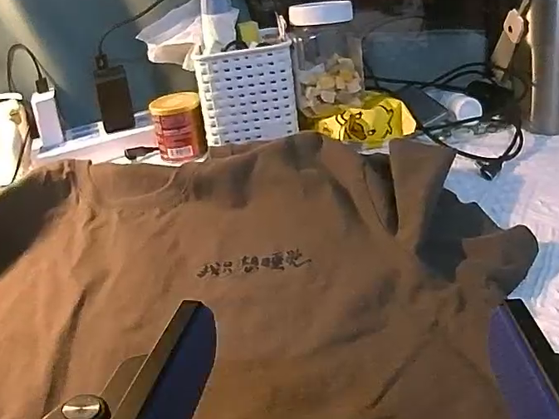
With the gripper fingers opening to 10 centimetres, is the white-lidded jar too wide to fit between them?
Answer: no
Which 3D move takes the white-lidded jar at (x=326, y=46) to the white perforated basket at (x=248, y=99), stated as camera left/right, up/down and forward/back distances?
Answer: 7.6 centimetres left, then 5.3 centimetres down, then 0.5 centimetres back
